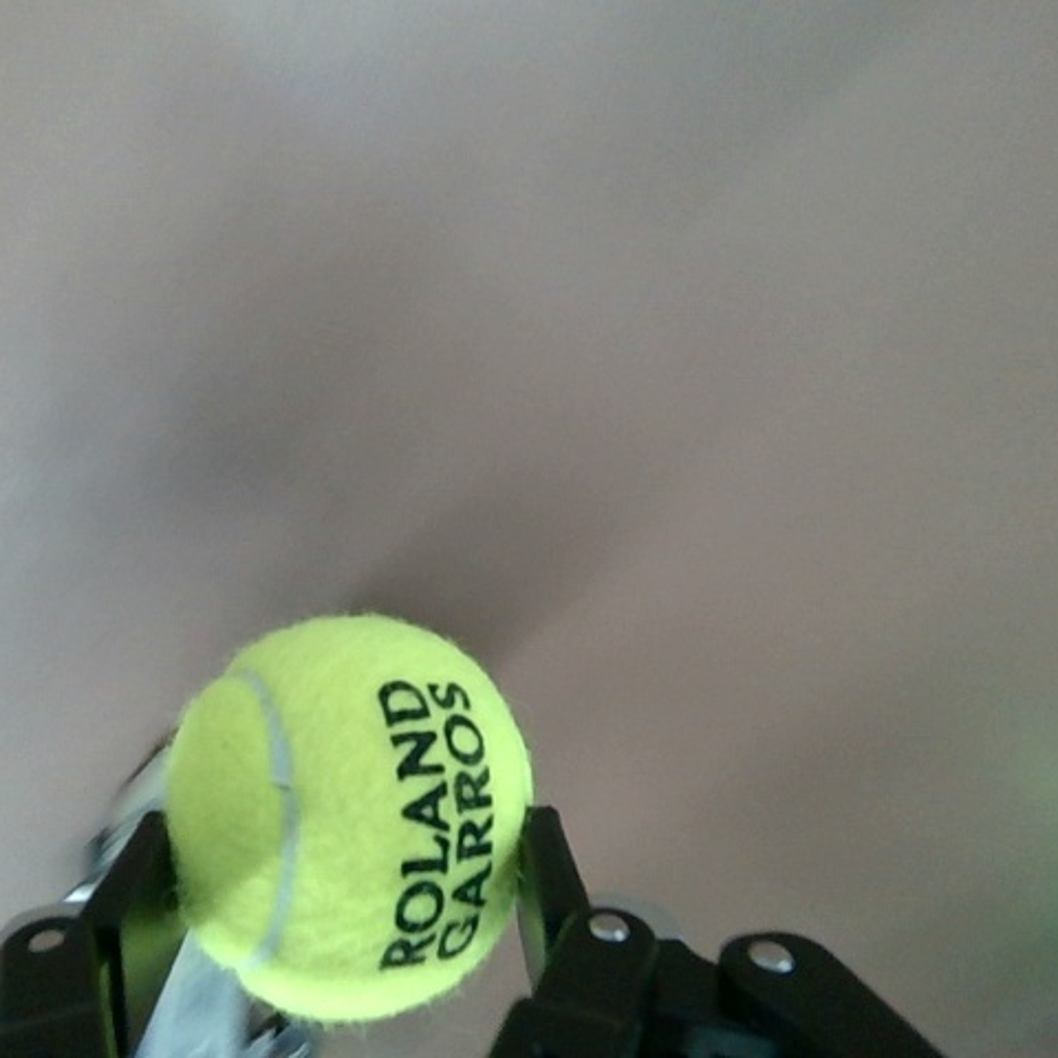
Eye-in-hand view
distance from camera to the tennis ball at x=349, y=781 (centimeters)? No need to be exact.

12cm

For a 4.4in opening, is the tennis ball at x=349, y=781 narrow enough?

Yes

